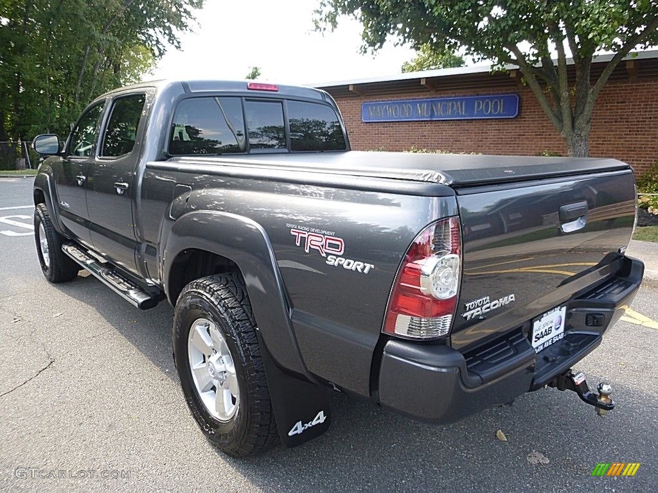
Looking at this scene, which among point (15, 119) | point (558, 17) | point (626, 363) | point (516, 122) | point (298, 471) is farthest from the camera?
point (15, 119)

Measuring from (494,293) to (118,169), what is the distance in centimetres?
275

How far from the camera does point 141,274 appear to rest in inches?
136

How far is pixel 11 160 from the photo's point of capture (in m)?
23.9

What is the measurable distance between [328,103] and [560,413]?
10.1 feet

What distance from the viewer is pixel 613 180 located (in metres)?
2.55

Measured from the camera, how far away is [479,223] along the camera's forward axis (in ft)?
5.86

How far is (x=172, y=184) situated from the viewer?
2904mm

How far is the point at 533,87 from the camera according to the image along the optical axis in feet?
33.6

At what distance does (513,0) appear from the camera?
8.38 m

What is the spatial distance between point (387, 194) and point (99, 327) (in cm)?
338

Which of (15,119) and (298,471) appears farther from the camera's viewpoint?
(15,119)

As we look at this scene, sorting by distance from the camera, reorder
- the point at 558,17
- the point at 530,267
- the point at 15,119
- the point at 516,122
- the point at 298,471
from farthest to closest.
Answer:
1. the point at 15,119
2. the point at 516,122
3. the point at 558,17
4. the point at 298,471
5. the point at 530,267

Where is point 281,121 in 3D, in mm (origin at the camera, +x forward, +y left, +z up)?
(3992, 385, 1009)

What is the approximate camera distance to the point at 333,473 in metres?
2.41

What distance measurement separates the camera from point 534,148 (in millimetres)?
12641

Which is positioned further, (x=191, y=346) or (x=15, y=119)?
(x=15, y=119)

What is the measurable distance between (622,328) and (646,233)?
4689mm

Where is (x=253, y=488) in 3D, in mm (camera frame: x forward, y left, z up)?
(2324, 353, -1132)

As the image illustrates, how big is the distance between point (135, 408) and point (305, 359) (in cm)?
149

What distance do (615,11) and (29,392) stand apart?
813cm

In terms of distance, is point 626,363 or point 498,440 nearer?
point 498,440

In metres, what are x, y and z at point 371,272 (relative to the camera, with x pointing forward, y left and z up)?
(1.78, -0.15, -0.09)
